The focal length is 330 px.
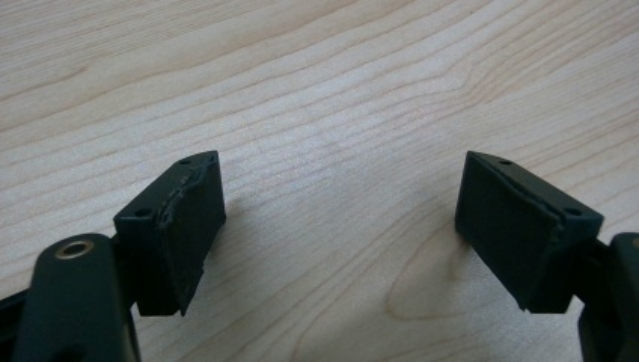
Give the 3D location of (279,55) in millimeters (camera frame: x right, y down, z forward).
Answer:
(-16, -51, 132)

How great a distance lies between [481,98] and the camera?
0.410 ft

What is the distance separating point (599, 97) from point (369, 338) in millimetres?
127

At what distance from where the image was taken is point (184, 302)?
0.230 ft

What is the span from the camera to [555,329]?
91mm

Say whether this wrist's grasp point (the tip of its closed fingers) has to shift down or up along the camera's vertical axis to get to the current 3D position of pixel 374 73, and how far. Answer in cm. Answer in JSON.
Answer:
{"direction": "up", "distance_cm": 3.8}

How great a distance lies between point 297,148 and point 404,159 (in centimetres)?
3.7

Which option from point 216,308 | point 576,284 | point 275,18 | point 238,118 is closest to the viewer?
point 576,284

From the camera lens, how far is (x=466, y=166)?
0.09 m

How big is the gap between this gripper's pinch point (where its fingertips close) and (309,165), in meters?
0.009

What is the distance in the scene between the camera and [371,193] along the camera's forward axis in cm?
10.8

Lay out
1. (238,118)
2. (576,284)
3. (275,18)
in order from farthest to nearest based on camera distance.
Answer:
(275,18), (238,118), (576,284)

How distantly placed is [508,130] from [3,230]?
171 mm

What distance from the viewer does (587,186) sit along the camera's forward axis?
11.0 centimetres

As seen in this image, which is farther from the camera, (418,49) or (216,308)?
(418,49)

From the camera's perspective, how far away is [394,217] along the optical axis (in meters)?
0.10

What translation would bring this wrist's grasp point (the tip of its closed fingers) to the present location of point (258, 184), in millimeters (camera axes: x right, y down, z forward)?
(-25, 6, 0)

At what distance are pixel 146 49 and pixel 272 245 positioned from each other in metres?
0.10

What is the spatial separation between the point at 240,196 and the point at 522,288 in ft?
0.27

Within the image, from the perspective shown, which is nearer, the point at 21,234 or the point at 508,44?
the point at 21,234

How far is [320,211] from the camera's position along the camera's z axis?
0.10 meters

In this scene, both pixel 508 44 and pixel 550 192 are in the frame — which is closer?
pixel 550 192

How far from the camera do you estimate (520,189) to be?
73 mm

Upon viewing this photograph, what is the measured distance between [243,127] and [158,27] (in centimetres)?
6.4

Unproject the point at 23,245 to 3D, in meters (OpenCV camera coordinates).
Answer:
(-0.090, 0.019, 0.098)

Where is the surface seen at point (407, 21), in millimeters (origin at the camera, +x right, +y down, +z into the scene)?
(38, -69, 142)

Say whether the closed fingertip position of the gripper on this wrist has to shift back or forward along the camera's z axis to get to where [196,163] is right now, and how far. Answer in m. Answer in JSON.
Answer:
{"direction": "back", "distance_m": 0.025}
